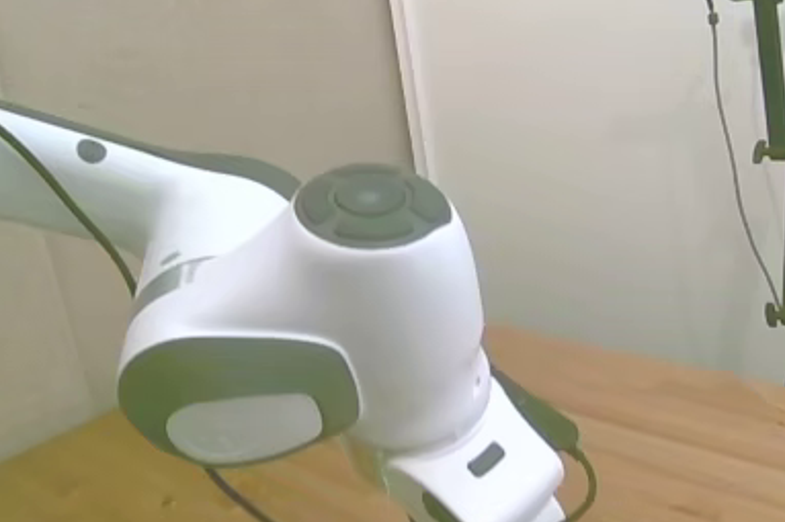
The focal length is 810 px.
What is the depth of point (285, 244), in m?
0.359
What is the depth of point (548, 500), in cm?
43.4
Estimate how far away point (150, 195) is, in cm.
43.8
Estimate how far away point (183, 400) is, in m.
0.352
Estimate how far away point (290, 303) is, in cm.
35.9
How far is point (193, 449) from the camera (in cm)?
37.3
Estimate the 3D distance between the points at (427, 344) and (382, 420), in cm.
5.9
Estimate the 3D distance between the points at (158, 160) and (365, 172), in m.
0.138
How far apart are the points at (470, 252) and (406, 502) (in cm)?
20.7
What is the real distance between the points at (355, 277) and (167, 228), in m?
0.135
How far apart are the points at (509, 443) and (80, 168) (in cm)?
26.5
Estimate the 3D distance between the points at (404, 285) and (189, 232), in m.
0.129
